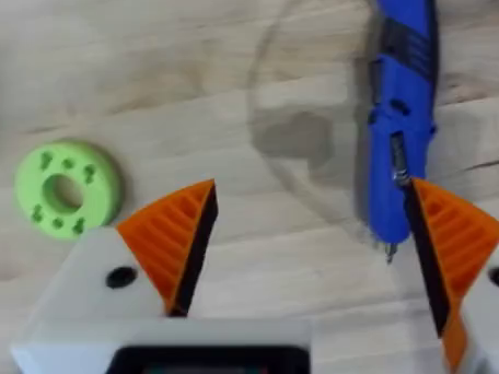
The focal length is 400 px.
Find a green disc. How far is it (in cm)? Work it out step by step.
Position in the image: (70, 160)
Edges: (22, 208), (113, 167)
Apparent size = √((113 − 22)² + (208 − 167)²) = 100 px
True size ≈ 9.1 cm
Depth = focal length × true size ÷ apparent size = 400 × 9.1 ÷ 100 = 36.4 cm
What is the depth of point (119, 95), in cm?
35.1
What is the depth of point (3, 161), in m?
0.371
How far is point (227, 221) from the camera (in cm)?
37.5
